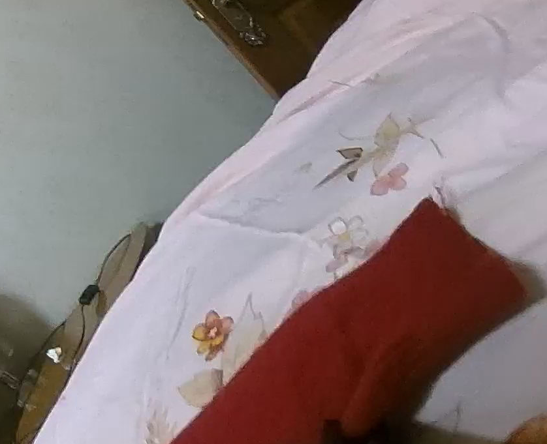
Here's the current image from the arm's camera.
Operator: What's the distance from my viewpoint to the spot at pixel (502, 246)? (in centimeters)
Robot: roughly 15.2 cm
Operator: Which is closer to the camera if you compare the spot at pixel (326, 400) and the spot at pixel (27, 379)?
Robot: the spot at pixel (326, 400)
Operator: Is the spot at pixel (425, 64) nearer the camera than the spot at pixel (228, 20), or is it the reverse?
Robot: the spot at pixel (425, 64)
